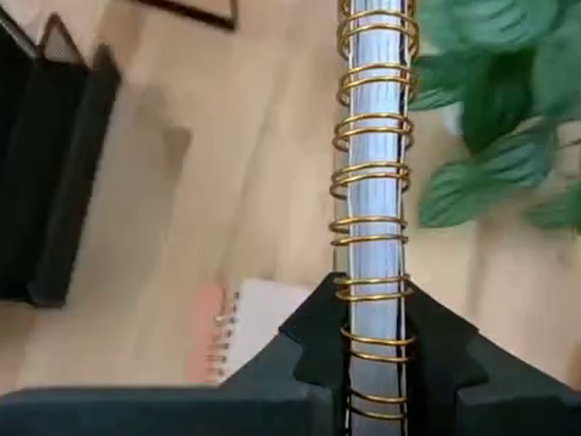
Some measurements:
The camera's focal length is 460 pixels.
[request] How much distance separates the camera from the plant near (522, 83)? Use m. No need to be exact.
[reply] roughly 0.26 m
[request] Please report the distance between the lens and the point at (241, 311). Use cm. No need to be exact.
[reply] roughly 33 cm
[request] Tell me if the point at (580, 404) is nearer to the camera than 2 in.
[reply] yes
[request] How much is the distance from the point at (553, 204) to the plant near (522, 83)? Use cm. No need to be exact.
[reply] roughly 13 cm
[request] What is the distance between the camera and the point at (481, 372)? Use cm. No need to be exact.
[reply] roughly 6 cm
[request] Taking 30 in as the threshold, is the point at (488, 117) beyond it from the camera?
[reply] no
